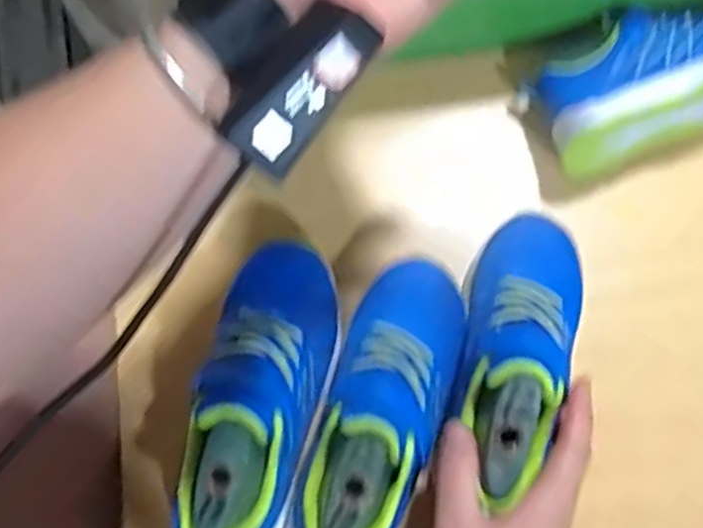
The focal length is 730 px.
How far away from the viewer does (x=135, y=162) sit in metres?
0.286

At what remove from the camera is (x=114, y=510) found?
48.5 cm

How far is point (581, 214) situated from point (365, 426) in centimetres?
25.9

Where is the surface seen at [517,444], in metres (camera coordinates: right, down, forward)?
(0.095, 0.102, 0.422)

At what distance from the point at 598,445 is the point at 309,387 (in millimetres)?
219

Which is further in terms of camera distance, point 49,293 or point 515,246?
point 515,246

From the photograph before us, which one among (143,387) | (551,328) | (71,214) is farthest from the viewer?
(143,387)

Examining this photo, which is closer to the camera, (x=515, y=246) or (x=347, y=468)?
(x=347, y=468)

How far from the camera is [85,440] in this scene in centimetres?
47.9

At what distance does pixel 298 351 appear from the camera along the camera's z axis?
1.519 feet

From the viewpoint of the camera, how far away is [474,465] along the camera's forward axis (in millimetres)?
418

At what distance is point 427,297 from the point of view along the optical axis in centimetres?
49.8

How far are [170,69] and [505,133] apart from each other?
1.153ft

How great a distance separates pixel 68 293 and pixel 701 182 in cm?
48.0

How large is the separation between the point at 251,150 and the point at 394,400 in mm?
225

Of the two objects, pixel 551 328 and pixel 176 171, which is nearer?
pixel 176 171

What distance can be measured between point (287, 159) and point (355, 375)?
0.202 metres

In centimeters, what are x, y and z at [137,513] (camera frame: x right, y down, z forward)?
(-13.6, 15.8, 48.7)

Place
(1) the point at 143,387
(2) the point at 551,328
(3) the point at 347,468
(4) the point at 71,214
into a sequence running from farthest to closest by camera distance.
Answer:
(1) the point at 143,387, (2) the point at 551,328, (3) the point at 347,468, (4) the point at 71,214

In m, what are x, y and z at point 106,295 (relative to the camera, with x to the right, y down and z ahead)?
(-0.098, 0.012, 0.302)

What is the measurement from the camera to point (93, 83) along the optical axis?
0.288 m

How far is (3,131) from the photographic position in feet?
0.922

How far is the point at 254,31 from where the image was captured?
28.8 cm
